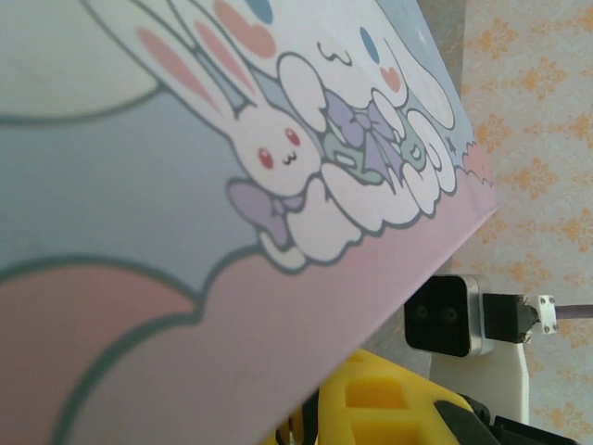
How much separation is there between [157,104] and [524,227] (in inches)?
24.39

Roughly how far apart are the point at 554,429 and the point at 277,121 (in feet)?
2.25

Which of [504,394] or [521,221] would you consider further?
[521,221]

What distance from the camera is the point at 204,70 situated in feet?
0.19

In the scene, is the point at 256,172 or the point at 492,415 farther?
the point at 492,415

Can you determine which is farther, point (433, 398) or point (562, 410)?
point (562, 410)

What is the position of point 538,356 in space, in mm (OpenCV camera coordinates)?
(370, 199, 541)

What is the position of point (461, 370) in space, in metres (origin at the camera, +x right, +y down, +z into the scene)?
(0.090, 0.078, 0.191)

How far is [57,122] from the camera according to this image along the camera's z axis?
42mm

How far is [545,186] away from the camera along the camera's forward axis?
0.53 metres

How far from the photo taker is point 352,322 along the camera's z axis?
6.6 centimetres

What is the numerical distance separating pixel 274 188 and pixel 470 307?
0.16 metres

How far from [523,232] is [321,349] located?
598 mm

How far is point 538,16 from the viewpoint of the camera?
1.693ft

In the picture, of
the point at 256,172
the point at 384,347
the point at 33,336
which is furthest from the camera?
the point at 384,347

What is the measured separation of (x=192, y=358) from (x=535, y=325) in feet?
0.62

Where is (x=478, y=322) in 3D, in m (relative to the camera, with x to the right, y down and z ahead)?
(0.093, 0.049, 0.181)

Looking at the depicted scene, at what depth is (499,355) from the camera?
0.18 meters

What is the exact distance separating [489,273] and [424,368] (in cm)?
20.8

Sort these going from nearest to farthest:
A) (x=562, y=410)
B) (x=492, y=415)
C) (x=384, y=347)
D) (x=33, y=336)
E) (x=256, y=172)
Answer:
(x=33, y=336) → (x=256, y=172) → (x=492, y=415) → (x=384, y=347) → (x=562, y=410)

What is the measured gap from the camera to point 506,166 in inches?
21.83

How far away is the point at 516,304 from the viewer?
0.17m

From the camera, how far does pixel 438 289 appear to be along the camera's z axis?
0.640ft
